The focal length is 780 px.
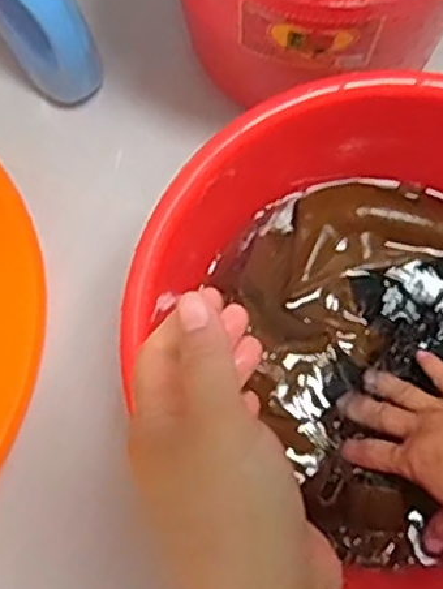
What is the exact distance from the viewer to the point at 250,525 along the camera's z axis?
262 mm

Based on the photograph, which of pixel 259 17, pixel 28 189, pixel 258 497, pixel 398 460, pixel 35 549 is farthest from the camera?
pixel 28 189

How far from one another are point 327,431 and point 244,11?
1.075 ft

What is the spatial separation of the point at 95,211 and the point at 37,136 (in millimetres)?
103

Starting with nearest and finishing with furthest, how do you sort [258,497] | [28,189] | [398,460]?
1. [258,497]
2. [398,460]
3. [28,189]

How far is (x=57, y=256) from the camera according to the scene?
0.84 m

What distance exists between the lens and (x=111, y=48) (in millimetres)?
815

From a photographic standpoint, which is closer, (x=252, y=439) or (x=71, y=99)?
(x=252, y=439)

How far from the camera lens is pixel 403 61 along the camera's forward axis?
70.1 cm

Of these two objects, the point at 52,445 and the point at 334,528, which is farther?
the point at 52,445

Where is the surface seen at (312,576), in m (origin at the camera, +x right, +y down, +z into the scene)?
(0.030, 0.094, 0.274)

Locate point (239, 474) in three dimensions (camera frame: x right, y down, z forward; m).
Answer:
(0.006, 0.060, 0.268)

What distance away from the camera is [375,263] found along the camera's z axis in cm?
60.5

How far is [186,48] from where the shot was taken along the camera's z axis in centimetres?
81.7

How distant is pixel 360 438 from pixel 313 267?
0.13 m

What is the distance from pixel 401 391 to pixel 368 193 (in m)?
0.16

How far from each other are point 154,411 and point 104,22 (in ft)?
1.98

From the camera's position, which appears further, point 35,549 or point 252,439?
point 35,549

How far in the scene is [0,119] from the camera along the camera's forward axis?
0.83 m

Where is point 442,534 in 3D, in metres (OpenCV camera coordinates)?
(0.149, 0.161, 0.548)

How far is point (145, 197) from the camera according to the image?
0.85 m

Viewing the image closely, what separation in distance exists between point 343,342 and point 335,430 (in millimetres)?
65

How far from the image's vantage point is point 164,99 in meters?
0.83
